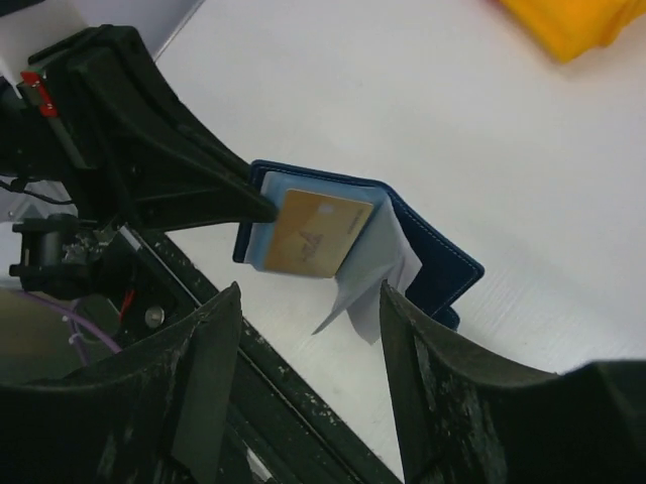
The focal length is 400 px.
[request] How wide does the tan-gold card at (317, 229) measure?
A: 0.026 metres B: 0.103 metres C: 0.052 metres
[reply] C: 0.052 metres
